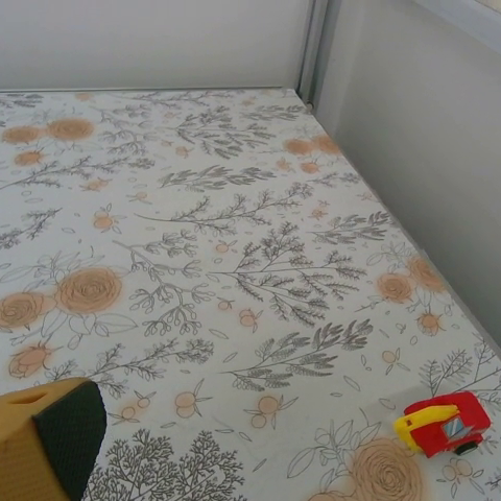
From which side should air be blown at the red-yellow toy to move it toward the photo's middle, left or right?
right
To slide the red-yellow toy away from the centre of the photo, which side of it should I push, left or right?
left
